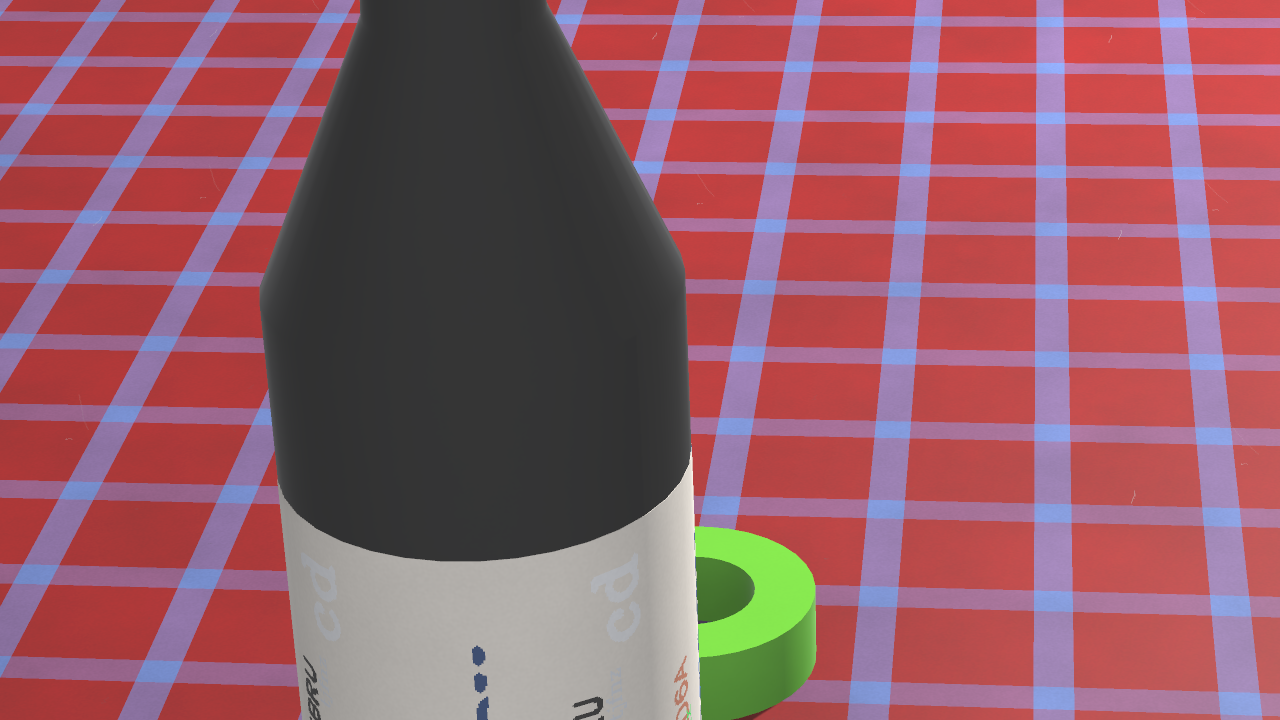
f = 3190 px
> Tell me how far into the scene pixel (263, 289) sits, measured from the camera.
56.3cm
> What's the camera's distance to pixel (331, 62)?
116.0cm
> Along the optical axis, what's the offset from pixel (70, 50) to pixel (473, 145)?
-64.8cm
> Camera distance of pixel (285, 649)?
80.8cm
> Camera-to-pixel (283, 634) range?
81.5cm
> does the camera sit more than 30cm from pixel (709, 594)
yep
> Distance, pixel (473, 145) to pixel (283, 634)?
30.8cm
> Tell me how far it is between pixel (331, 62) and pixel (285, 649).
39.6cm
